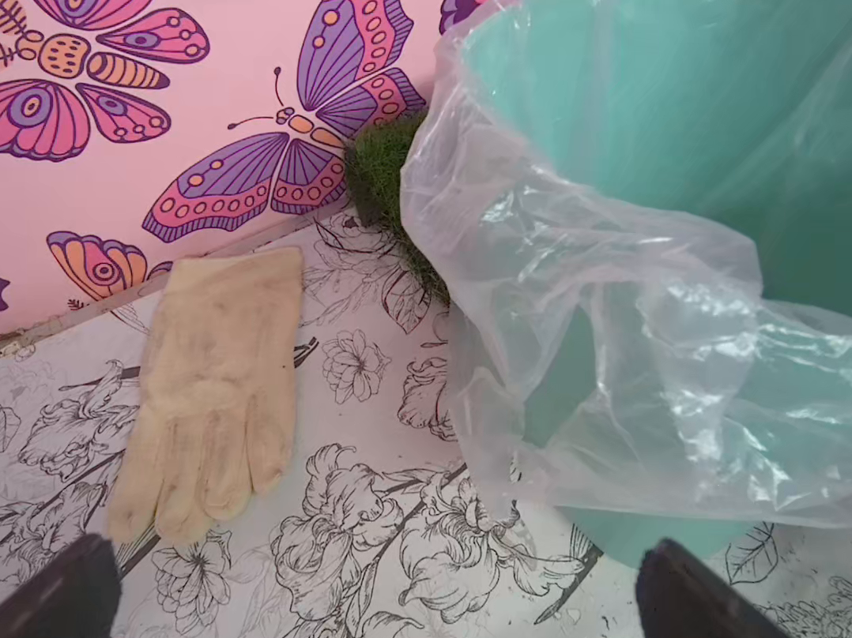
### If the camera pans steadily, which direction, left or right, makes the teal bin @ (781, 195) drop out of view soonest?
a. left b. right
a. left

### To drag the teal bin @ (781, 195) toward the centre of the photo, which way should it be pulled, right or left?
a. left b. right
a. left

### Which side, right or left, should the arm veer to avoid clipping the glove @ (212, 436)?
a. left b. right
b. right

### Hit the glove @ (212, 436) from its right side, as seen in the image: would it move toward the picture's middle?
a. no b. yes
a. no

